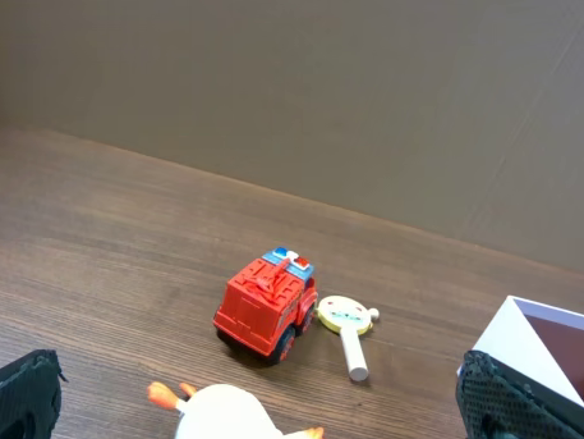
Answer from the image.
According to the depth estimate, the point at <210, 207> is 527 mm from the camera.
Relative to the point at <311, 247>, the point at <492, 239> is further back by 137 mm.
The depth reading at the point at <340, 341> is 375 mm.
